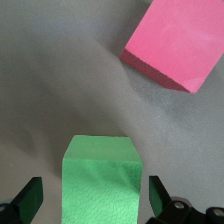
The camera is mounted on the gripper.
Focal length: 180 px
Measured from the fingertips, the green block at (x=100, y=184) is 0.03 meters away.
